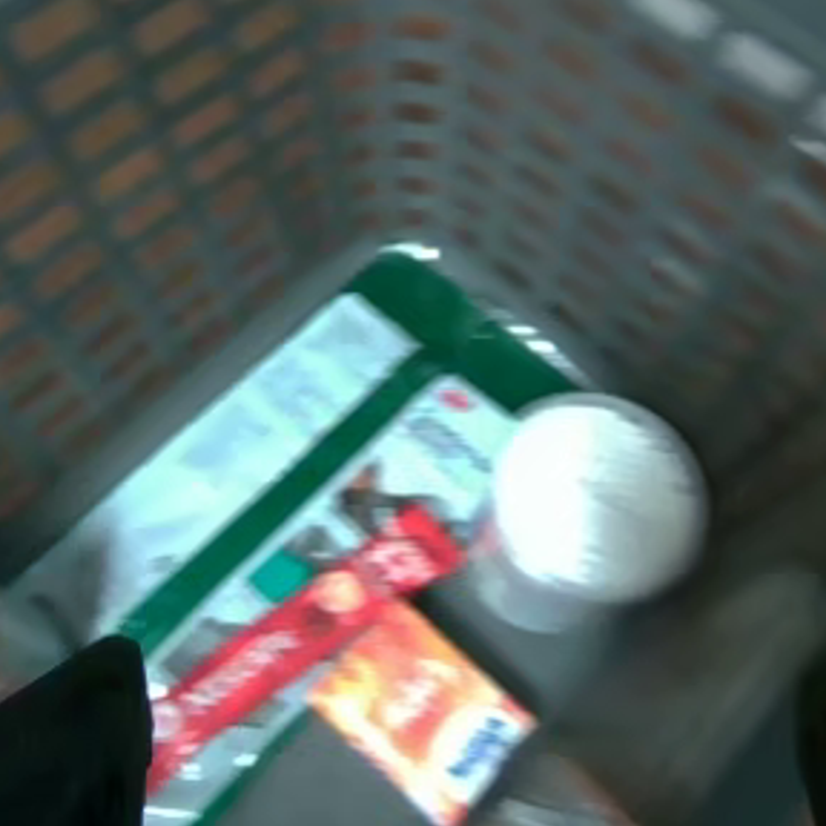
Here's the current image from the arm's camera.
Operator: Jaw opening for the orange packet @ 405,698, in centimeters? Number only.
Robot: 5
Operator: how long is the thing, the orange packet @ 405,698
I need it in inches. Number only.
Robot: 3
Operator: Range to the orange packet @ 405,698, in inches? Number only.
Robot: 14
